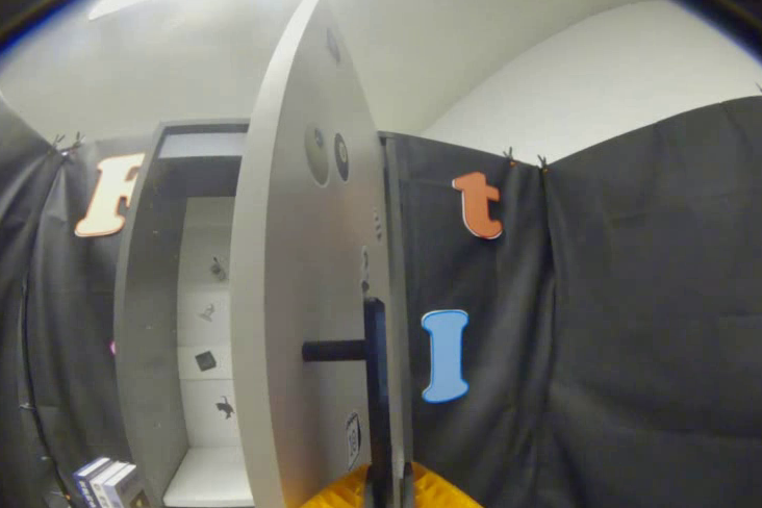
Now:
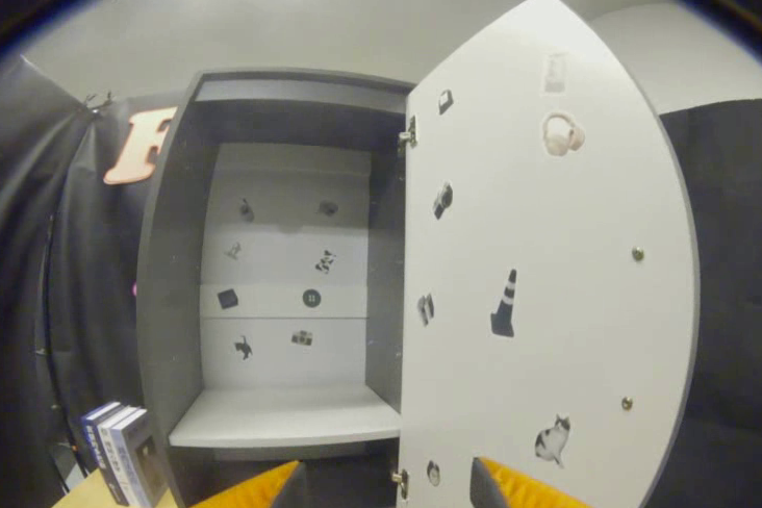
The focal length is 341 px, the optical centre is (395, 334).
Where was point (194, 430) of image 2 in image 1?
[186, 490]
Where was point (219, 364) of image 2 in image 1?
[202, 424]
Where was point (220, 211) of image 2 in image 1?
[191, 271]
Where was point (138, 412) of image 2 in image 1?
[128, 468]
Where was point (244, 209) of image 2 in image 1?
[215, 269]
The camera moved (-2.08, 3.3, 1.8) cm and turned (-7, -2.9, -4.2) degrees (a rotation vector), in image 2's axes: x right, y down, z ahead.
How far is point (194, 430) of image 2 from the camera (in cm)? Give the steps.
Match in image 1: (186, 490)
Lens distortion: too large to triangulate
Estimated depth ~ 40.5 cm
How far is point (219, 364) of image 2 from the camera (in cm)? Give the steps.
Match in image 1: (202, 424)
Lens distortion: too large to triangulate
Estimated depth ~ 63.6 cm
